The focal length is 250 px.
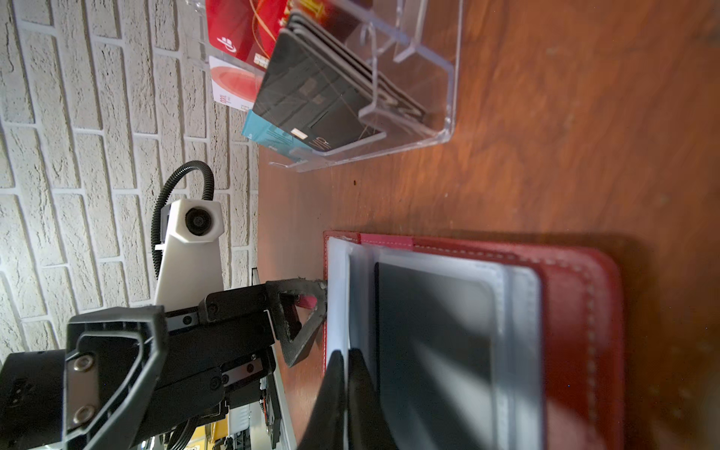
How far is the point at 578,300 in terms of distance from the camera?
0.182ft

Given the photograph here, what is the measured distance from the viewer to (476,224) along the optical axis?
0.257 feet

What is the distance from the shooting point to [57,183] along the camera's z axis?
0.502m

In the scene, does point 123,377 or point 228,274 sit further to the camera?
point 228,274

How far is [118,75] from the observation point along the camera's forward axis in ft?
1.632

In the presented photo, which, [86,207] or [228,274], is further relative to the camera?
[228,274]

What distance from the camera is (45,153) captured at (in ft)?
1.586

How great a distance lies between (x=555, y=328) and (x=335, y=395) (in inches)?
2.27

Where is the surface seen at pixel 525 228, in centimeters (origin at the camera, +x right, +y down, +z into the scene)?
(4.7, 0.2, 6.6)

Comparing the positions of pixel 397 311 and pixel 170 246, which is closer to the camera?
pixel 397 311

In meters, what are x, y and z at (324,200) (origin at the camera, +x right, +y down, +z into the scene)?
(-0.016, -0.014, 0.199)

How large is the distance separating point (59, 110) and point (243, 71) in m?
0.581

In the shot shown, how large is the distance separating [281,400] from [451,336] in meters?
0.375

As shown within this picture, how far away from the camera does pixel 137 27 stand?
1.611ft

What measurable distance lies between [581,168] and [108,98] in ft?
2.355

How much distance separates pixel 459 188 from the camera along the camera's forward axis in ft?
0.277

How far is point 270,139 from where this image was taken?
21.1 cm

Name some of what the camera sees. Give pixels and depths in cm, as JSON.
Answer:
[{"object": "uppermost translucent sleeve", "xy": [443, 330], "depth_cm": 8.7}, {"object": "card holder", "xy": [576, 311], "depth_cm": 5.6}, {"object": "credit cards", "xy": [432, 351], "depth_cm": 9.1}, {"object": "tabletop", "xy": [584, 156], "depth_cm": 5.5}]
